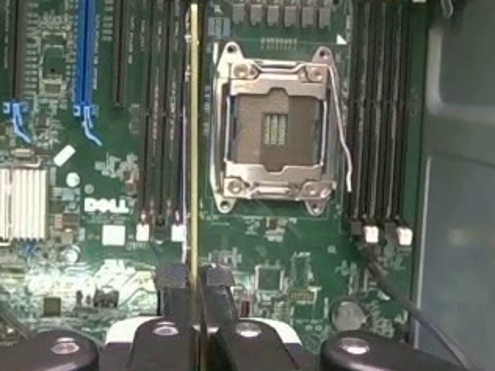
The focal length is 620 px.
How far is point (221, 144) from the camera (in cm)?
37.3
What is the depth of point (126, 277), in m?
0.376
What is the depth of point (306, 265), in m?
0.380
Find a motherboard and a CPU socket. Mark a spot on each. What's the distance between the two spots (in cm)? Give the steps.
Motherboard: pixel (216, 18), depth ≈ 37.2 cm
CPU socket: pixel (276, 121), depth ≈ 37.3 cm
Offset in the image plane ≈ 7.2 cm
Depth offset = 37.3 − 37.2 = 0.1 cm
Straight-line distance = √(offset in the image plane² + depth offset²) = √(7.2² + 0.1²) = 7.2 cm
